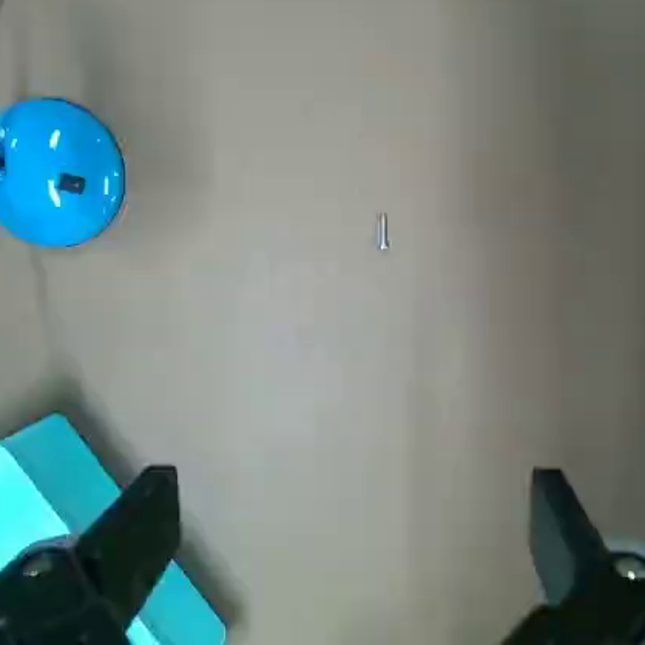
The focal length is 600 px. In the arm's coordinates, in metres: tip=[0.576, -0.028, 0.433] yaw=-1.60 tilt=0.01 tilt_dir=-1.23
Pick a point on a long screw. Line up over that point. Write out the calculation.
Long screw: pixel (383, 232)
Going straight down, the gripper lands at: (386, 279)
Error right in the image ≈ -0.003 m
Error up in the image ≈ 0.046 m
Image right, in the arm's axes = (cos(yaw), sin(yaw)) = (cos(-1.60), sin(-1.60)) = (-0.029, -1.000)
Image up, in the arm's axes = (-sin(yaw), cos(yaw)) = (1.000, -0.029)
Move = error right × image right + error up × image up = -0.003 × (-0.029, -1.000) + 0.046 × (1.000, -0.029) = (0.046, 0.002) m
Target = tip + move = (0.576, -0.028) + (0.046, 0.002) = (0.622, -0.026) m
Length of the move = √(0.046² + 0.002²) = 0.046 m
Lined up already (within 0.02 m)? 0.046 ≥ 0.02, so no
